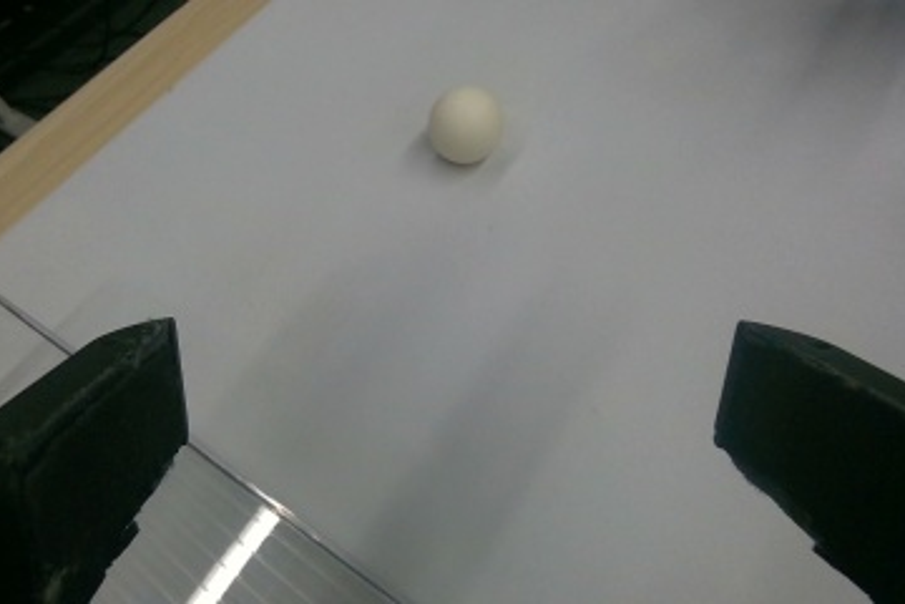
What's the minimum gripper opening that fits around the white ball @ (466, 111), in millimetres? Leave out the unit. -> 38
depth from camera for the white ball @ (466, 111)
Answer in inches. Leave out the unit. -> 11.1
